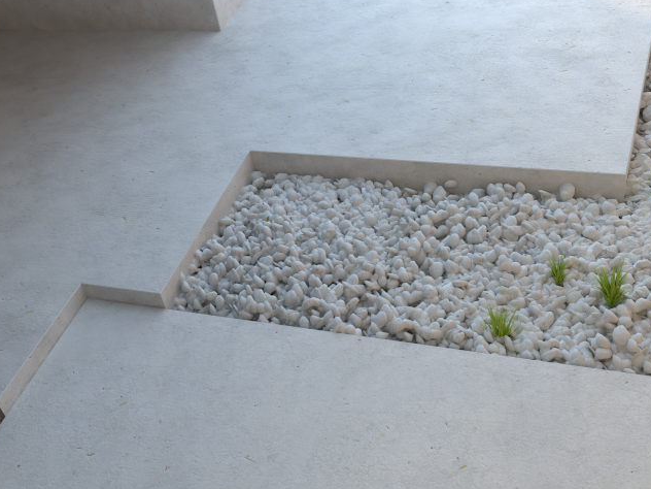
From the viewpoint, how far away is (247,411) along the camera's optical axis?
2296 millimetres

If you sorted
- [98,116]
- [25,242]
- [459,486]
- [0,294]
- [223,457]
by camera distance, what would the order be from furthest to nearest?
1. [98,116]
2. [25,242]
3. [0,294]
4. [223,457]
5. [459,486]

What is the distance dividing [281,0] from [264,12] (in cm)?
11

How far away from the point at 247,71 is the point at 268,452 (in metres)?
1.76

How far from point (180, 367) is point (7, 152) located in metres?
1.35

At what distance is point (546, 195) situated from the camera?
277cm

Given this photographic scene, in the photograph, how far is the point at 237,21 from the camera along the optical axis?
3.83 m

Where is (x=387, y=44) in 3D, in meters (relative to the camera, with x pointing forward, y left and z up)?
(3.48, -0.23, 0.73)

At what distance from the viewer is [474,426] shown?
216 cm

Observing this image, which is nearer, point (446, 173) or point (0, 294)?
point (0, 294)

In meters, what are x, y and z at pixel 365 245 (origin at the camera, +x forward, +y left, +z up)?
(2.71, -0.12, 0.00)

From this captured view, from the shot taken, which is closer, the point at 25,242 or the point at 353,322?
the point at 353,322

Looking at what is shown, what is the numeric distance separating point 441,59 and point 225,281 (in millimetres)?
1208

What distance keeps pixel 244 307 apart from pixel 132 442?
52 cm

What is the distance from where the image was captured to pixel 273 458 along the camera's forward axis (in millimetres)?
2167

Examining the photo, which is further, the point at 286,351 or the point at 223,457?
the point at 286,351

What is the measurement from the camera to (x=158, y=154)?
3167 millimetres

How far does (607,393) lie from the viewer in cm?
218

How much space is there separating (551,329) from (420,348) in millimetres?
351

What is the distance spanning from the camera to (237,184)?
303 cm

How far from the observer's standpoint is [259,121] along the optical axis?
323 centimetres

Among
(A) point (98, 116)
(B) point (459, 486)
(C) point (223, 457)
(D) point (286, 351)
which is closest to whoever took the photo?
(B) point (459, 486)

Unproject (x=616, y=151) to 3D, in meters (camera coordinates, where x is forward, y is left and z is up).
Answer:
(2.78, -0.86, 0.27)
